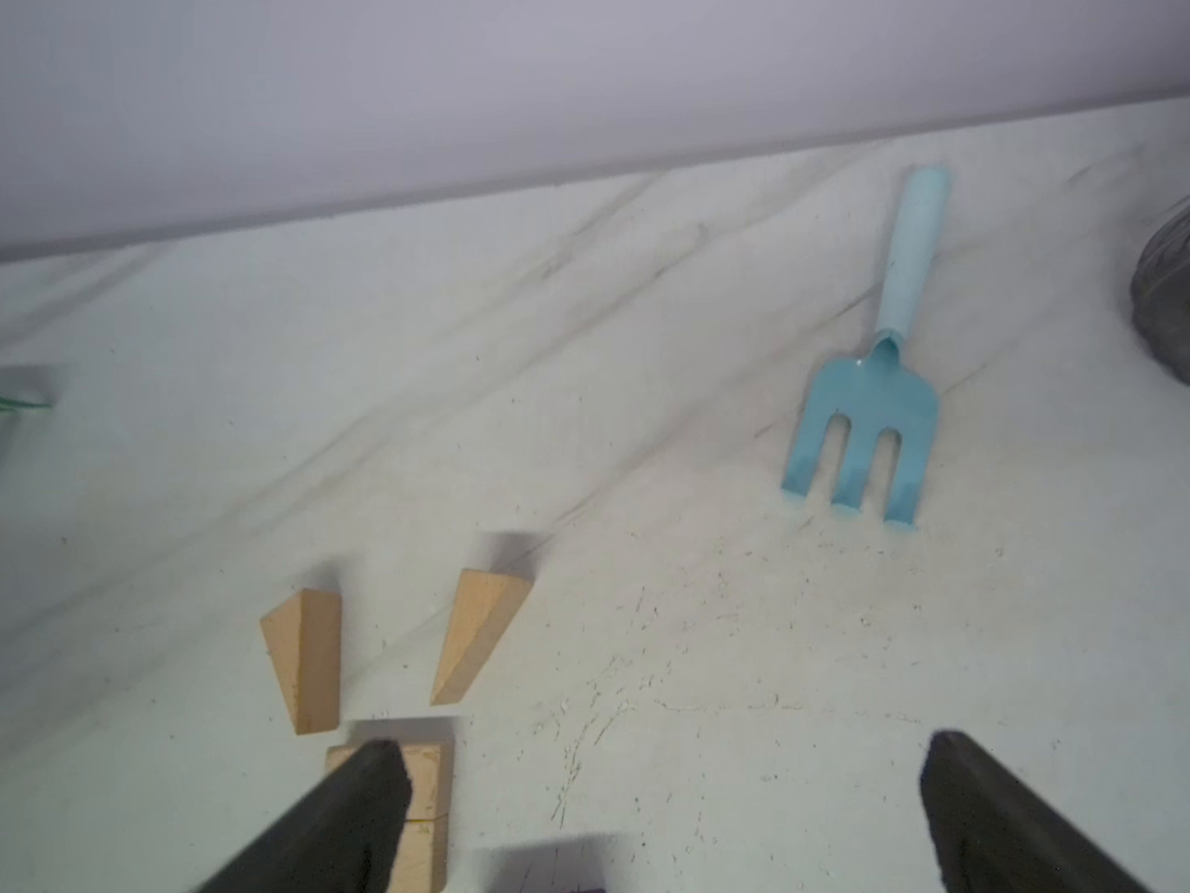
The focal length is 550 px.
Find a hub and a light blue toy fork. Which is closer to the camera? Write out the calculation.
Hub: pixel (428, 781), depth ~ 25.9 cm
Light blue toy fork: pixel (869, 429), depth ~ 29.0 cm
Comparison: 25.9 < 29.0
Closer to the camera: hub
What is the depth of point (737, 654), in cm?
27.2
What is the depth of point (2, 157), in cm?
40.9
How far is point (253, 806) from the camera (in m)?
0.282
